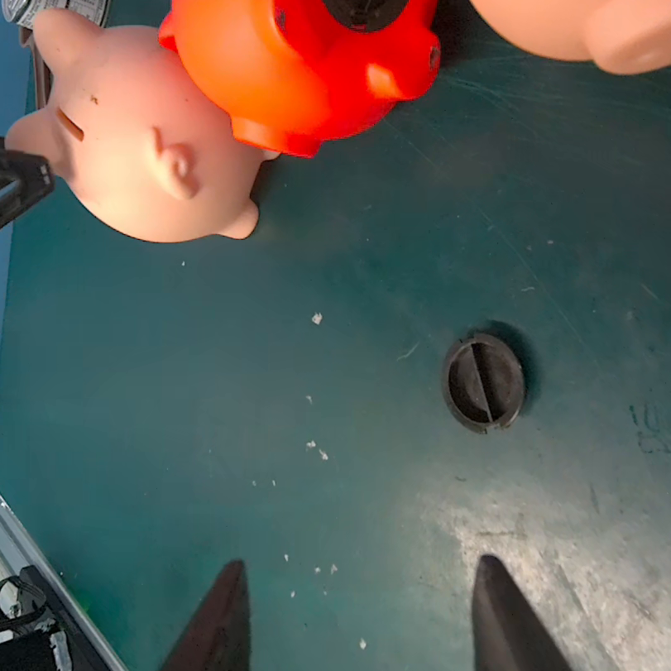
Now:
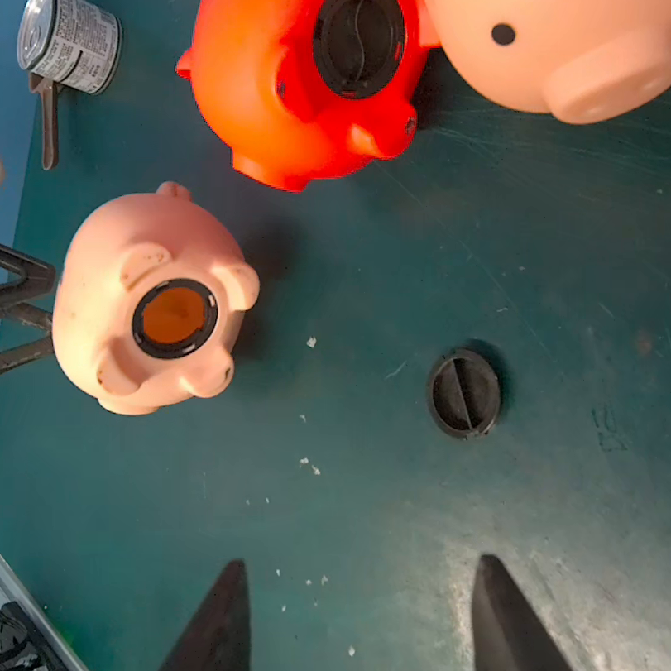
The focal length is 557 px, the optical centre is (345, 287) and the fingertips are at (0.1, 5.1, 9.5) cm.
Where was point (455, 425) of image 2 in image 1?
[473, 415]
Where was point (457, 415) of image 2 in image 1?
[475, 405]
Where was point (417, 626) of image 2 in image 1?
[431, 624]
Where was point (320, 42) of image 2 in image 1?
out of view
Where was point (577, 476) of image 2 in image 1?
[611, 479]
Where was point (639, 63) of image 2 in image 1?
out of view
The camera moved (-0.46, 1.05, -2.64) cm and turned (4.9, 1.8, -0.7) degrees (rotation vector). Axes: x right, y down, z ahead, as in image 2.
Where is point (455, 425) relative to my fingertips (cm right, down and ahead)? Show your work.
In image 1: (473, 415)
Lens distortion: small
Corrected for the turn = (473, 415) rotated by (-4.9, -1.8, 0.7) degrees = (456, 467)
Shift in y = 467 − 425 = 42 px
Pixels from centre = 467 − 287 = 180 px
Depth = (focal length × move down − pixels from centre × move ahead) ÷ shift = (557 × 1.05 − 180 × (-2.64)) ÷ 42 = (584.85 − (-475.2)) ÷ 42 = 1060.05 ÷ 42 = 25.2 cm
Right of the camera ≈ 5.0 cm
Down from the camera ≈ 5.8 cm
Offset = (right, down, depth) − fingertips = (5.0, 5.8, 25.2) − (0.1, 5.1, 9.5) = (4.9, 0.7, 15.7) cm
Would the fingertips close on that exact spot? no
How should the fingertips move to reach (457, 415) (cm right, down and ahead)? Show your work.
In image 1: (475, 405)
Lens distortion: small
Corrected for the turn = (475, 405) rotated by (-4.9, -1.8, 0.7) degrees = (458, 456)
Shift in y = 456 − 415 = 41 px
Pixels from centre = 456 − 287 = 169 px
Depth = (focal length × move down − pixels from centre × move ahead) ÷ shift = (557 × 1.05 − 169 × (-2.64)) ÷ 41 = (584.85 − (-446.16)) ÷ 41 = 1031.01 ÷ 41 = 25.1 cm
Right of the camera ≈ 5.0 cm
Down from the camera ≈ 5.4 cm
Offset = (right, down, depth) − fingertips = (5.0, 5.4, 25.1) − (0.1, 5.1, 9.5) = (4.9, 0.3, 15.6) cm
Would the fingertips close on that exact spot? no
